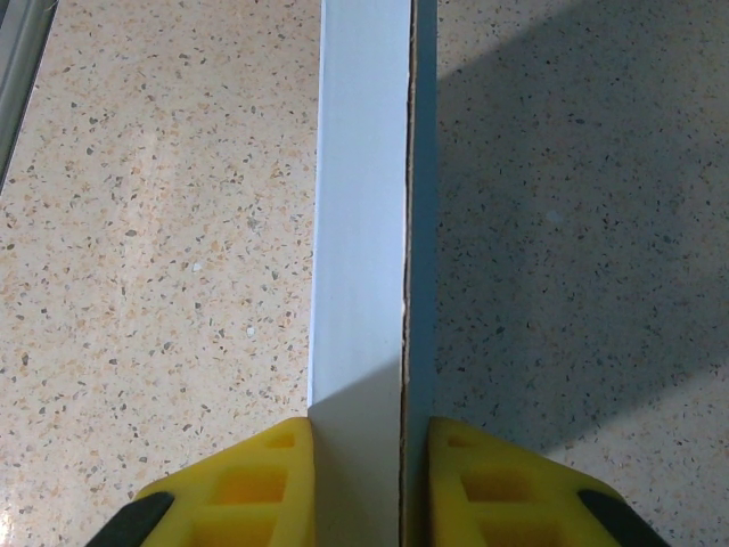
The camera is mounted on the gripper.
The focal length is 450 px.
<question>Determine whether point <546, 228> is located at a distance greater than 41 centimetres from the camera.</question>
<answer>no</answer>
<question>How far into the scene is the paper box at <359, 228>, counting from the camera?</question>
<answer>roughly 9 centimetres</answer>
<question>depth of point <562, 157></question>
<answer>roughly 26 centimetres</answer>
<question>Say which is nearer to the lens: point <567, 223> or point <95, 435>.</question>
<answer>point <95, 435></answer>
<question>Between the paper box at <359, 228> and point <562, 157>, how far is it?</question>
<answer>roughly 21 centimetres</answer>
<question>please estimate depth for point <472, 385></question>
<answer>roughly 23 centimetres</answer>
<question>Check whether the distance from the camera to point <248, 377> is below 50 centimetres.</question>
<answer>yes</answer>
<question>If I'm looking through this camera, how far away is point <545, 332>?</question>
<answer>roughly 24 centimetres</answer>
